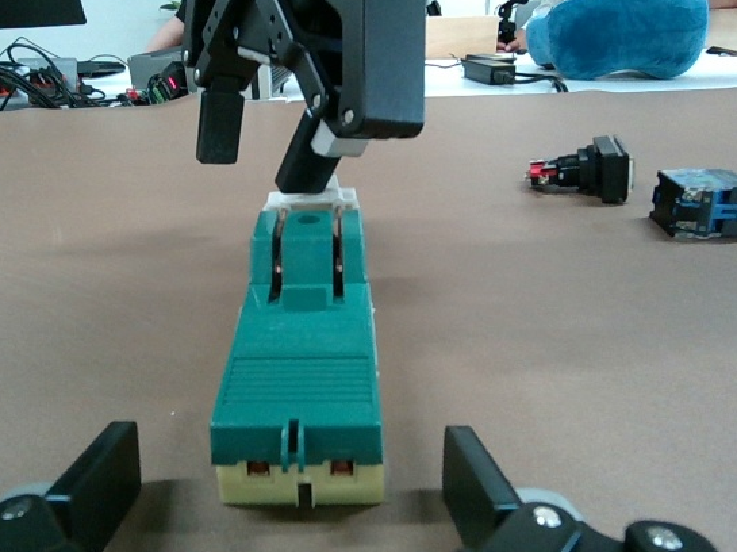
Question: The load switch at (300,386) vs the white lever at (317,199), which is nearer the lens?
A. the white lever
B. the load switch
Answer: B

